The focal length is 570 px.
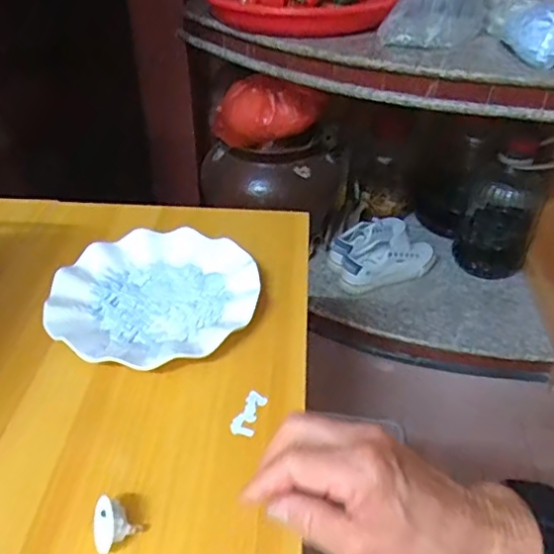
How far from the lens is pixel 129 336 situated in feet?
1.601

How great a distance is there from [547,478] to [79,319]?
2.904 ft

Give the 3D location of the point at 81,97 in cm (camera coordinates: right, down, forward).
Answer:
(-46.1, -42.4, 133.8)

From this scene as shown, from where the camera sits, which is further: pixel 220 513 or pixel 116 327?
pixel 116 327

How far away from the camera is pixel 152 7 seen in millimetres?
1154

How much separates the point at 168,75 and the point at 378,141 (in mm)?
506

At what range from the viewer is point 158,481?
38.8cm

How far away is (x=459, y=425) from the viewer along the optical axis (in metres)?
1.066

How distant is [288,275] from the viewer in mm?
565

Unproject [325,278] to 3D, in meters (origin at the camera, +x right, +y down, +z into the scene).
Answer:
(0.112, 0.003, 1.298)

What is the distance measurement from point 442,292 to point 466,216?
9.11 inches

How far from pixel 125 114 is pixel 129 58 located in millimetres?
145

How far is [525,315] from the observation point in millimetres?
1220

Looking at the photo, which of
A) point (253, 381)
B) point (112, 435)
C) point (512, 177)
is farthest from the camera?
point (512, 177)

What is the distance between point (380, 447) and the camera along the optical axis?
0.297 metres

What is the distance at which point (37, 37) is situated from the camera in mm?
1248

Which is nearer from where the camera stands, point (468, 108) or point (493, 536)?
point (493, 536)

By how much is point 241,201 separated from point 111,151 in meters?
0.389

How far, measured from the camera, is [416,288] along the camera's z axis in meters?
1.258

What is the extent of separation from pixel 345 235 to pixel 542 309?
18.00 inches

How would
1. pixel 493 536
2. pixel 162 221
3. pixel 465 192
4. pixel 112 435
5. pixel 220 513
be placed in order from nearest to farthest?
pixel 493 536, pixel 220 513, pixel 112 435, pixel 162 221, pixel 465 192

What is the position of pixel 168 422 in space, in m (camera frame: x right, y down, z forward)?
(-0.081, 0.109, 0.424)

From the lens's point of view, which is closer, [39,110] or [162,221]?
[162,221]
